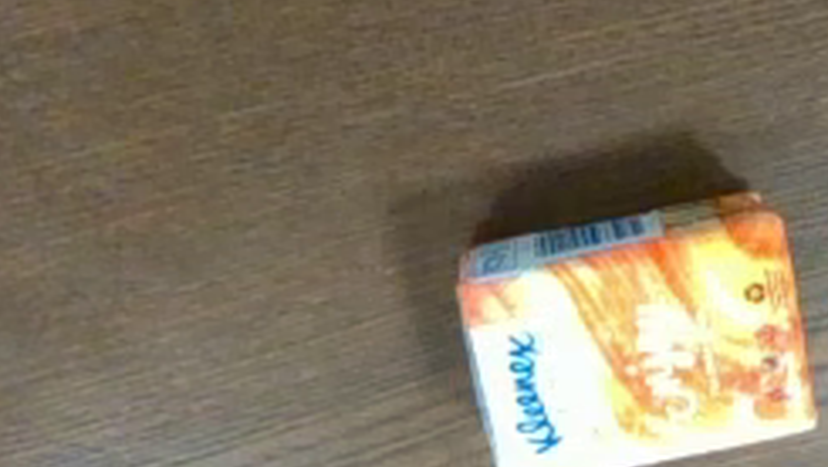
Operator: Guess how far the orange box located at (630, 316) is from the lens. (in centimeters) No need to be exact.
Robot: 25 cm
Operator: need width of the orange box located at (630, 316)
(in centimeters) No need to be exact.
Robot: 8 cm
